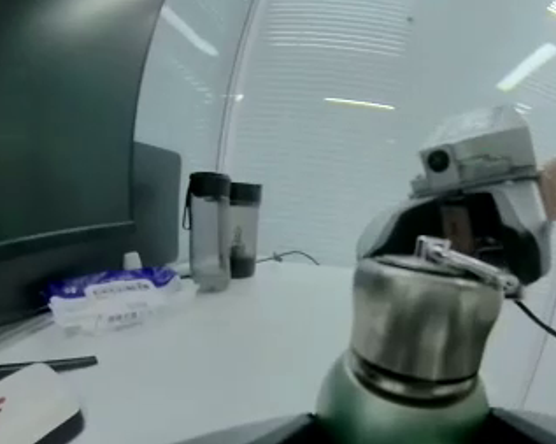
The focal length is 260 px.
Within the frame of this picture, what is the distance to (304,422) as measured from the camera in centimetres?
9.1

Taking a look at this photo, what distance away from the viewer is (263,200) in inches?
33.71

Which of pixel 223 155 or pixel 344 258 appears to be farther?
pixel 223 155

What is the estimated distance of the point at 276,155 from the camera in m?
0.842

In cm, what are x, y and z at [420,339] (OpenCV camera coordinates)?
(4.4, 3.8, 7.1)

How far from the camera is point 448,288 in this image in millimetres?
71

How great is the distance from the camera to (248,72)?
2.858 feet

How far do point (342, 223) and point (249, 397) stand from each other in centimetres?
63.0

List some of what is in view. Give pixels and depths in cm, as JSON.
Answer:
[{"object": "bottle", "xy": [400, 441], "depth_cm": 6.4}]

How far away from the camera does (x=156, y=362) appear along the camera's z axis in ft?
0.846

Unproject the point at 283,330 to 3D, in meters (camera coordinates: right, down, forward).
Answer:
(0.000, 0.137, 0.330)

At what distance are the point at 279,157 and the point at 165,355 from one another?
2.179 ft

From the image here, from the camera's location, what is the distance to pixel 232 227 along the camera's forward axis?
58.1cm

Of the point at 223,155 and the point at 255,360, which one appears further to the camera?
the point at 223,155

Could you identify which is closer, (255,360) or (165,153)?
(255,360)

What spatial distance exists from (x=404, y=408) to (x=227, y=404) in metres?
0.175

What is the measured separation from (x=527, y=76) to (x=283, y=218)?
3.013ft

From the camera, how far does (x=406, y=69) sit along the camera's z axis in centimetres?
71.3
